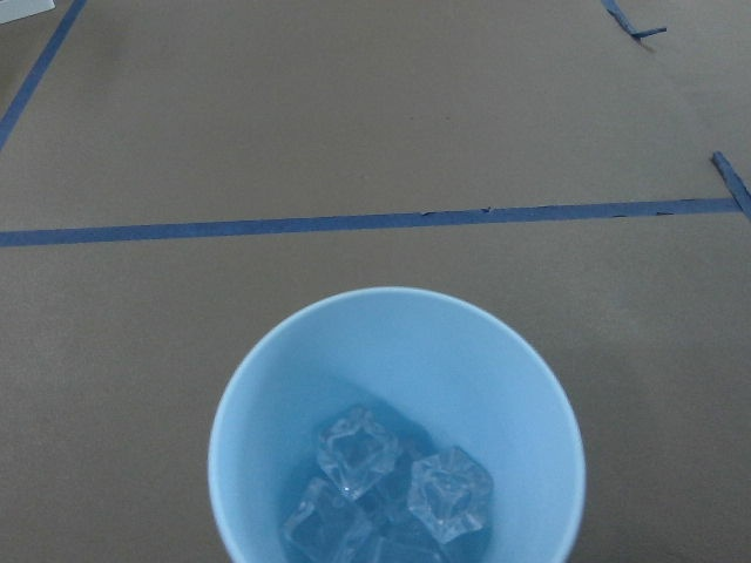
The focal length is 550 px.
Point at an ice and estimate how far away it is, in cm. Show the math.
Pixel: (452, 487)
Edges: (411, 509), (490, 478)
Size in pixels = √((490 − 411)² + (509 − 478)²) = 85 px
Real size ≈ 2.5 cm
Distance = focal length × real size / size in pixels = 550 × 2.5 / 85 = 16.2 cm
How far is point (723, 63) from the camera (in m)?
0.359
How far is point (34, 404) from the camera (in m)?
0.210
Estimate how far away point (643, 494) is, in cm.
18.9
